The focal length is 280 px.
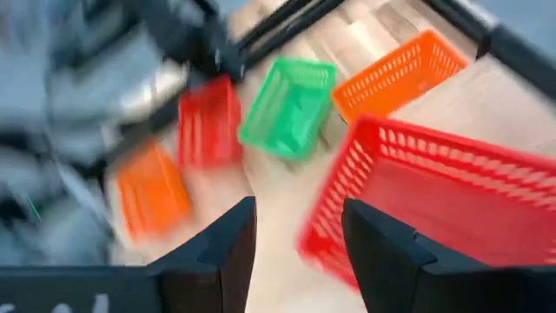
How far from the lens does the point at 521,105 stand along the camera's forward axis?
0.760ft

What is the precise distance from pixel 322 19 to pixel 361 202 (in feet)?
1.69

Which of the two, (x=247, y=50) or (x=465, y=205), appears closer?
(x=465, y=205)

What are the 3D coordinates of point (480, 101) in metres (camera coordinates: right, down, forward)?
(0.181, -0.050, 0.245)

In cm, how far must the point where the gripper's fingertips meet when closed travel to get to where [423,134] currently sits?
13.4

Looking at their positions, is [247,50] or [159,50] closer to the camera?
[159,50]

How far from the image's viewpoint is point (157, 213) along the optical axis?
1.708 feet

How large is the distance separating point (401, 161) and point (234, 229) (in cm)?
20.1

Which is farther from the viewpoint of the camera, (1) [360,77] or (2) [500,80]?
(1) [360,77]

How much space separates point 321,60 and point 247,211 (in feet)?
1.50

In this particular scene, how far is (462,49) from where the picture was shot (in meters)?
0.40

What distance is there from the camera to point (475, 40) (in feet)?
1.30

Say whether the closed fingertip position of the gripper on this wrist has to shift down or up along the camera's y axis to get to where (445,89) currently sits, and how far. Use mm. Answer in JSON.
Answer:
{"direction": "up", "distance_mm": 82}

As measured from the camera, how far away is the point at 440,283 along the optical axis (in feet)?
0.18

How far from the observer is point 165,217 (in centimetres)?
50.1

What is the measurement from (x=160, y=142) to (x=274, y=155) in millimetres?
283

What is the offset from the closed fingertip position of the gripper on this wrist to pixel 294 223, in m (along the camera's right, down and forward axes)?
(0.008, 0.045, 0.166)

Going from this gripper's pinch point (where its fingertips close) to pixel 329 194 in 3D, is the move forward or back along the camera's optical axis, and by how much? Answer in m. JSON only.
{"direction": "forward", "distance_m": 0.106}

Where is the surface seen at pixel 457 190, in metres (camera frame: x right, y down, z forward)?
(0.143, 0.026, 0.218)

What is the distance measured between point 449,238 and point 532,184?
64 millimetres

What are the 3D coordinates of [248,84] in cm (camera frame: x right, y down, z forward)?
(-5.1, -14.3, 54.9)

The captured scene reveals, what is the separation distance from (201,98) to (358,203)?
495mm

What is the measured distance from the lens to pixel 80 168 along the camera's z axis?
0.60m

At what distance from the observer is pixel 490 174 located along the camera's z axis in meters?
0.20

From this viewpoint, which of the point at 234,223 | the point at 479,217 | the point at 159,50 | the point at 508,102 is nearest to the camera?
the point at 234,223

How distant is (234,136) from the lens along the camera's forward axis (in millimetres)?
480

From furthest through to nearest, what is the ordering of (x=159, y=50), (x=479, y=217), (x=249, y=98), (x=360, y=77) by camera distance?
(x=249, y=98)
(x=159, y=50)
(x=360, y=77)
(x=479, y=217)
